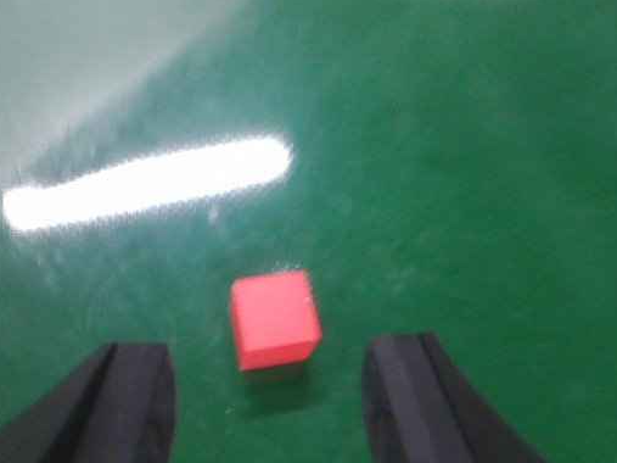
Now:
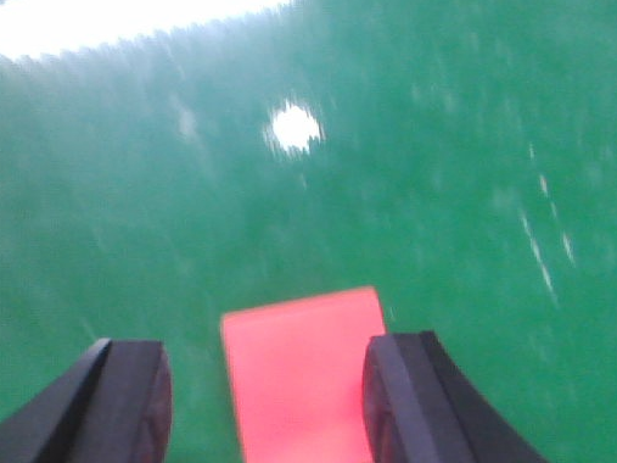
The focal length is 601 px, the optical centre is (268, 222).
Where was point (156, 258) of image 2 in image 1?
[200, 277]
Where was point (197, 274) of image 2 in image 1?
[221, 286]
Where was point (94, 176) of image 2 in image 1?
[168, 237]
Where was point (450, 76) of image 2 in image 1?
[355, 192]
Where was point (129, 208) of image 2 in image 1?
[186, 253]
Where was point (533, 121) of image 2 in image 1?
[399, 214]
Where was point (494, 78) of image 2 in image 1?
[378, 193]
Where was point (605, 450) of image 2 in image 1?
hidden
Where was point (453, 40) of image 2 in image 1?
[356, 175]
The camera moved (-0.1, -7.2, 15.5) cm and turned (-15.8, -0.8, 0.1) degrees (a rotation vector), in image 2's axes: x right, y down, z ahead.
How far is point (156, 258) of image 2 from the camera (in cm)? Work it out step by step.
Match in image 1: (200, 277)
Lens distortion: small
With the camera's turn undone = (200, 277) rotated by (15.8, 0.8, -0.1) degrees = (208, 110)
Shift in y = 110 - 258 = -148 px
Pixels from centre = 110 - 222 = -112 px
Depth = (focal length * move down - pixels from centre * move ahead) / shift = (601 * (-7.2) - (-112) * 15.5) / (-148) = (-4327.2 - (-1736)) / (-148) = -2591.2 / (-148) = 17.5 cm
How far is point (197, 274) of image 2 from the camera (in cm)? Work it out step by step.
Match in image 1: (221, 286)
Lens distortion: small
With the camera's turn undone = (221, 286) rotated by (15.8, 0.8, -0.1) degrees = (229, 119)
Shift in y = 119 - 274 = -155 px
Pixels from centre = 119 - 222 = -103 px
Depth = (focal length * move down - pixels from centre * move ahead) / shift = (601 * (-7.2) - (-103) * 15.5) / (-155) = (-4327.2 - (-1596.5)) / (-155) = -2730.7 / (-155) = 17.6 cm
